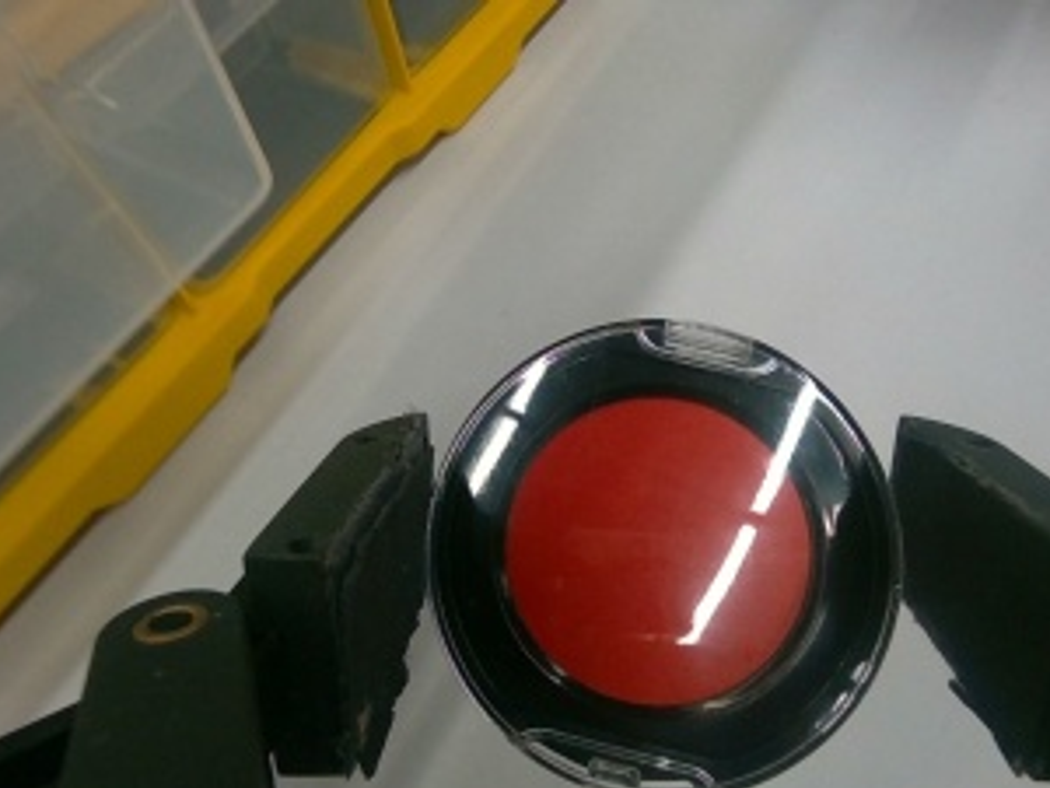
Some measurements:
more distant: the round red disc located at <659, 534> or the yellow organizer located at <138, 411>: The yellow organizer.
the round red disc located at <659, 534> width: 33 millimeters.
